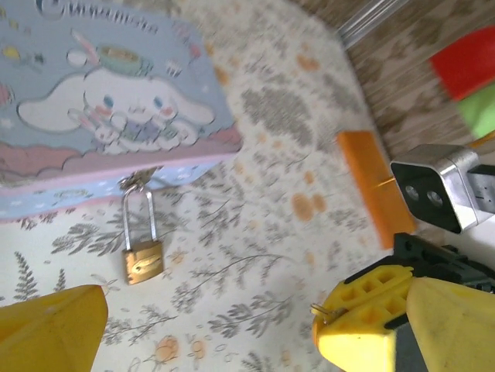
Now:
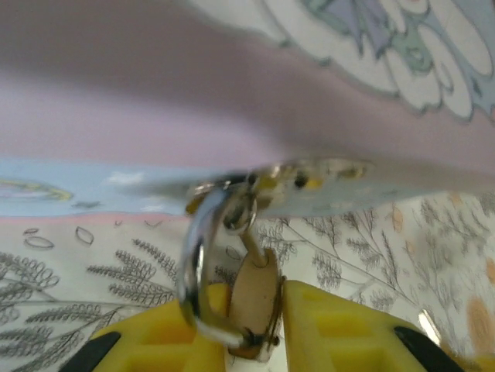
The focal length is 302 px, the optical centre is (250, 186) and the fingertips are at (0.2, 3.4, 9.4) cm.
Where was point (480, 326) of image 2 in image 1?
[301, 206]
